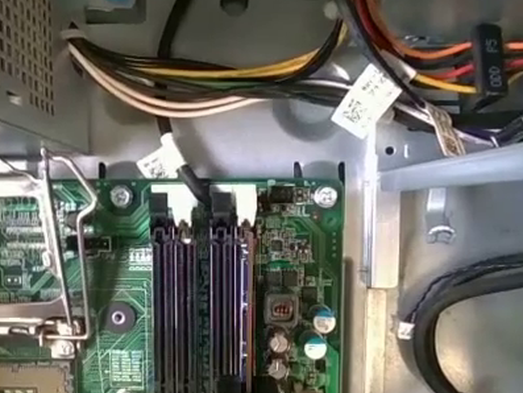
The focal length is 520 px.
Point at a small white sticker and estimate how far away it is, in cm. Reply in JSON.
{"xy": [372, 95], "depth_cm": 15.5}
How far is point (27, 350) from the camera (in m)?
0.187
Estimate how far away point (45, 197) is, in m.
0.159
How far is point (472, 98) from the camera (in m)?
0.159
